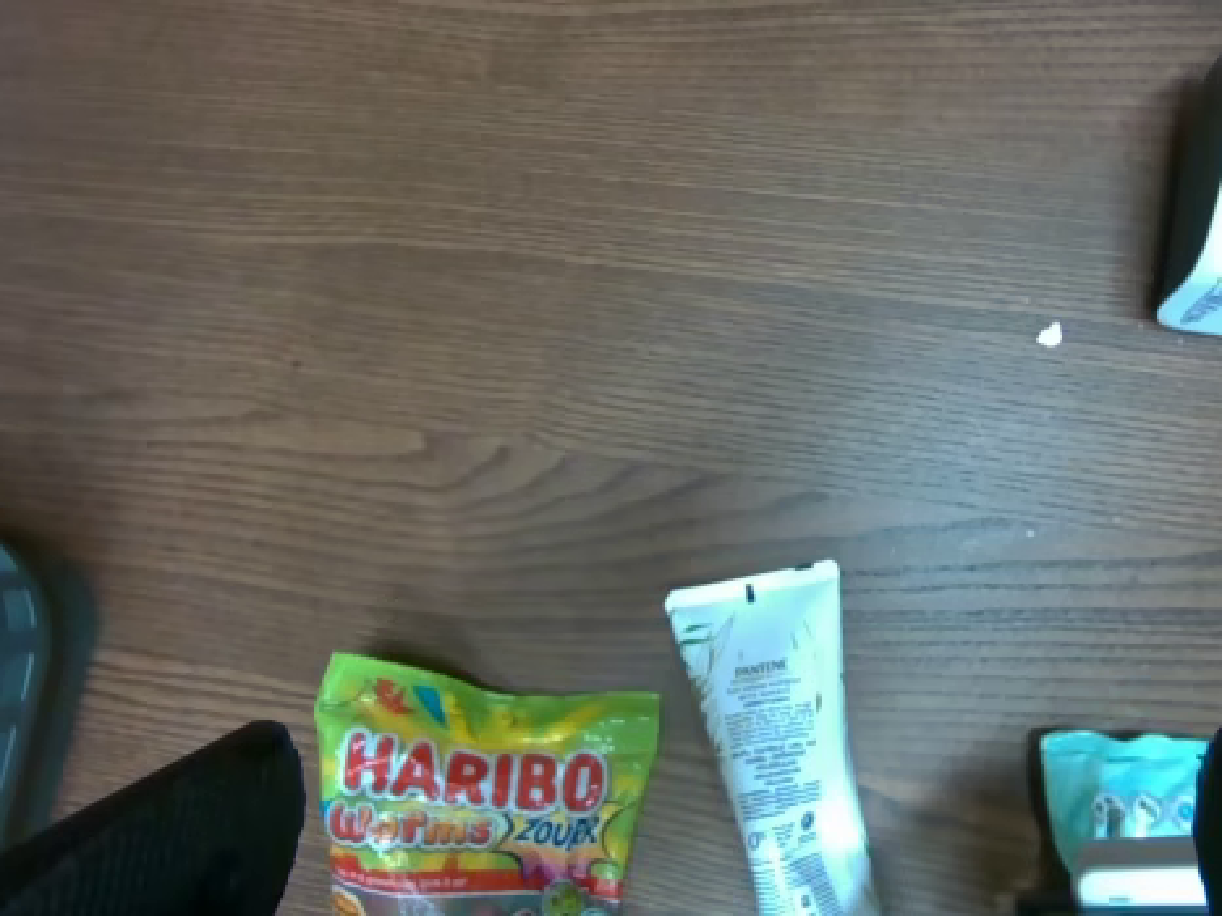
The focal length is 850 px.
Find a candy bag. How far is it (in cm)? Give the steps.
Pixel: (480, 783)
Endpoints: (323, 794), (631, 835)
Size in pixels = sqrt((631 - 323)^2 + (835 - 794)^2) = 311 px
Real size: about 12.7 cm
Distance from the camera = focal length * real size / size in pixels = 850 * 12.7 / 311 = 34.7 cm
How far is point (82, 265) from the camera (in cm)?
41.5
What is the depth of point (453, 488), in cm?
39.4
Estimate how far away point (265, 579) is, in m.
0.40
